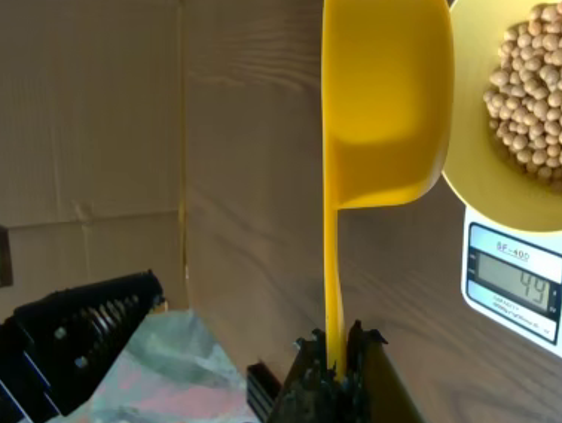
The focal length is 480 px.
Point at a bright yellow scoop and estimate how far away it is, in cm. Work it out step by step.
Pixel: (385, 30)
Endpoints: (324, 171), (439, 171)
Size in the image = 439 − 324 = 115 px
True size ≈ 2.6 cm
Depth = focal length × true size ÷ size in the image = 480 × 2.6 ÷ 115 = 10.9 cm
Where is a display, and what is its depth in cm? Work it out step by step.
Pixel: (507, 277)
Endpoints: (477, 262), (547, 296)
Size in the image = √((547 − 477)² + (296 − 262)²) = 78 px
True size ≈ 4.7 cm
Depth = focal length × true size ÷ size in the image = 480 × 4.7 ÷ 78 = 28.9 cm
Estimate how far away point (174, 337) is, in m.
1.02
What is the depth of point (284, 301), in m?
0.60
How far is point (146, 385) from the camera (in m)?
1.01
